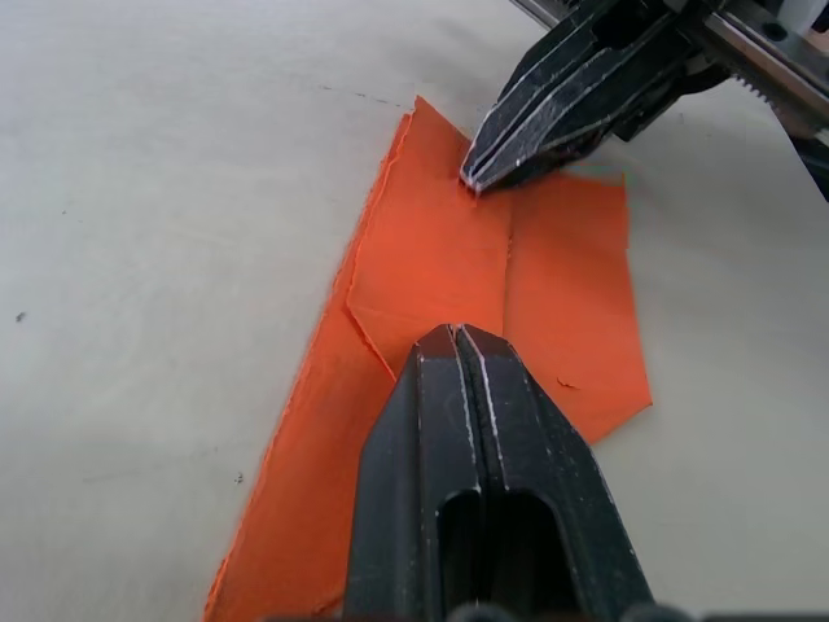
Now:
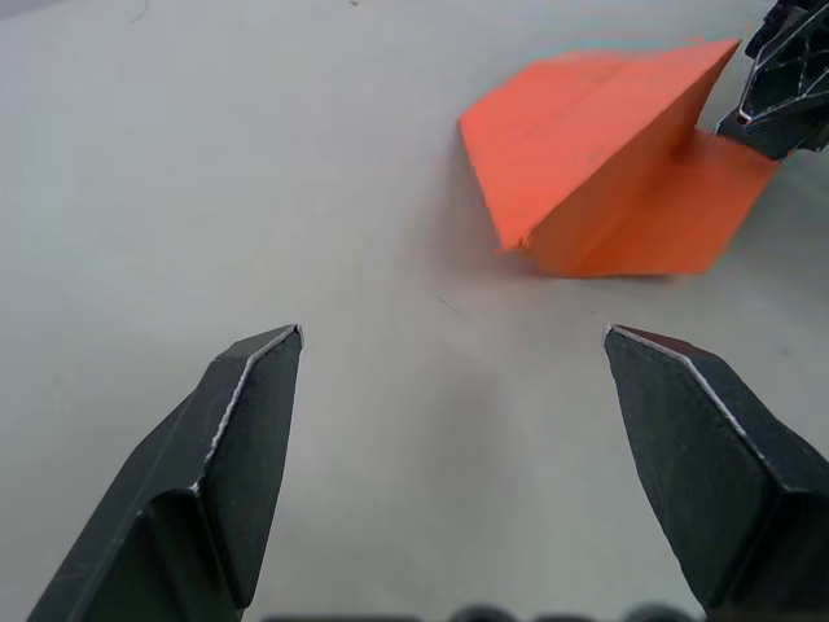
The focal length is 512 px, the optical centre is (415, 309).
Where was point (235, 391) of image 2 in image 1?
on the gripper
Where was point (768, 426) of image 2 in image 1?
on the gripper
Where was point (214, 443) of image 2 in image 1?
on the gripper
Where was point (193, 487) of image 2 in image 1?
on the gripper
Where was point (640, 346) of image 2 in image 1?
on the gripper
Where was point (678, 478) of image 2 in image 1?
on the gripper
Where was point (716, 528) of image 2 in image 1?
on the gripper
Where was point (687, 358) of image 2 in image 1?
on the gripper
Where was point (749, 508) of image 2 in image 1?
on the gripper
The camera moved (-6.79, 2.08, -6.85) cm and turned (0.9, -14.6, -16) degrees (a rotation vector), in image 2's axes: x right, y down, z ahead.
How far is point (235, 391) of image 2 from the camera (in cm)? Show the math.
In image 1: it moves with the camera, so can't triangulate
Depth by eye ≈ 6.7 cm
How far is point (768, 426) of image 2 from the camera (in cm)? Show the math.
In image 1: it moves with the camera, so can't triangulate
Depth by eye ≈ 6.3 cm
